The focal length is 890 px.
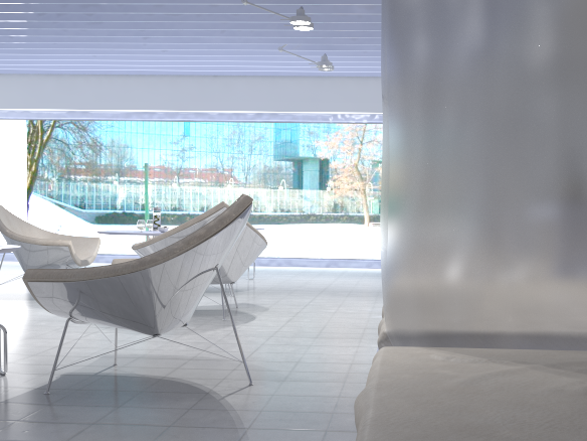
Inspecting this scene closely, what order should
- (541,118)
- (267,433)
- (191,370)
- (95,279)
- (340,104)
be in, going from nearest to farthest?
(541,118), (267,433), (95,279), (191,370), (340,104)

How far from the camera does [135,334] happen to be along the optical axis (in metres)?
5.01

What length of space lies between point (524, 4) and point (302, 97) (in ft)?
31.6

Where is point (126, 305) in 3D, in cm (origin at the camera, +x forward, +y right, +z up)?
(330, -61, -31)

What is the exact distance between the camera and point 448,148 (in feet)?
6.74

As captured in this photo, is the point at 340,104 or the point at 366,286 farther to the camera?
the point at 340,104

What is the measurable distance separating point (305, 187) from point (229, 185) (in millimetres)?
1134

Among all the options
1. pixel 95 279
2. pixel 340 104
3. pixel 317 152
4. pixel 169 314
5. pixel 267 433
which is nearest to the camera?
pixel 267 433

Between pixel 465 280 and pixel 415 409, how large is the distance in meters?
0.80

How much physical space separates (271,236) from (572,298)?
37.5ft

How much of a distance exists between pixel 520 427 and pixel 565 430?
6 cm

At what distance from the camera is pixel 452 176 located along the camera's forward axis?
2.05 metres

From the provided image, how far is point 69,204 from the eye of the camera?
45.3ft

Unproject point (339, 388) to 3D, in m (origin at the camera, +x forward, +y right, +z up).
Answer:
(3.49, 0.18, -0.66)

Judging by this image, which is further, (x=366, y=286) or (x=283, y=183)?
(x=283, y=183)

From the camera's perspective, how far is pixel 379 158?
1322 cm

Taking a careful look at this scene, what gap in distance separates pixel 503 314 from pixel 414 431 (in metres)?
0.95

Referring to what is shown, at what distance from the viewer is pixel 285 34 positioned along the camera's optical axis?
29.8 ft

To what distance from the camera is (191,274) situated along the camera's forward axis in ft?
11.1

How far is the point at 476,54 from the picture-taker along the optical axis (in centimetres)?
203

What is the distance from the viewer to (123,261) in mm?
4062

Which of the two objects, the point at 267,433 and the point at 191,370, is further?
the point at 191,370

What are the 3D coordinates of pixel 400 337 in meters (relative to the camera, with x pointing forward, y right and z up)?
(2.00, 0.24, -0.27)
